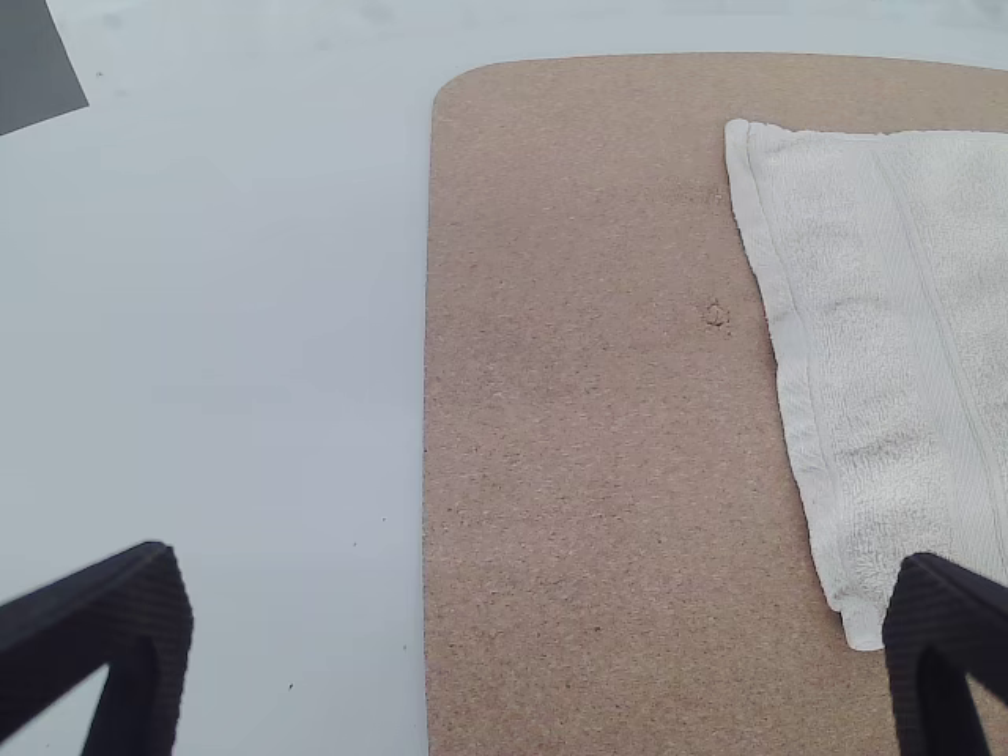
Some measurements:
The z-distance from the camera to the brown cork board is 302 millimeters.
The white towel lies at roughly 365 millimeters from the camera.
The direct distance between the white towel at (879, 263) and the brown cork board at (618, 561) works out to 184 millimeters.
